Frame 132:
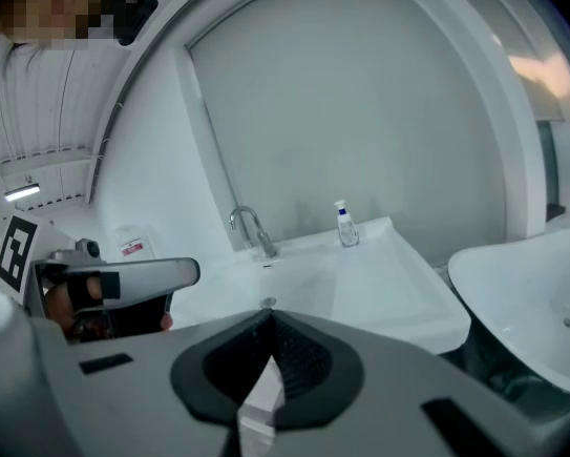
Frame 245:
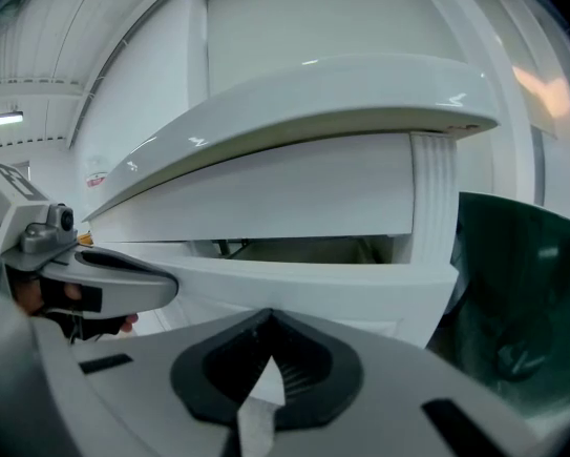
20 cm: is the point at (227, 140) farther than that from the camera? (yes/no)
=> No
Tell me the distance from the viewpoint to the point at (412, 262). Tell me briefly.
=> It's about 12.7 cm away.
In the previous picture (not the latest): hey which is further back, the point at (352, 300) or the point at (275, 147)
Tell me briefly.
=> Farther: the point at (275, 147)
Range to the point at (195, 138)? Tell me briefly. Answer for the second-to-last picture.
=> That's 74.0 cm.
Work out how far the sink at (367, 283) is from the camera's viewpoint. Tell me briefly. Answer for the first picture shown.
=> The camera is 30.0 cm from the sink at (367, 283).
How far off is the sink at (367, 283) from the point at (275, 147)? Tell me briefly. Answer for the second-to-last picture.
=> approx 72.6 cm
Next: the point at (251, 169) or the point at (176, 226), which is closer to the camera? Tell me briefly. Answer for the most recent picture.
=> Should be the point at (251, 169).
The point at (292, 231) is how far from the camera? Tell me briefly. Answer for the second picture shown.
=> Looks like 15.6 cm.
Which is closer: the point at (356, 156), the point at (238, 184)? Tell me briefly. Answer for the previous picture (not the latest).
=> The point at (356, 156), it seems.
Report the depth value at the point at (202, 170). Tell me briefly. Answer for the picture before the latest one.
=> Maybe 76.7 cm.
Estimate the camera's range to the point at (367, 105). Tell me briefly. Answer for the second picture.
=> Maybe 7.8 cm.
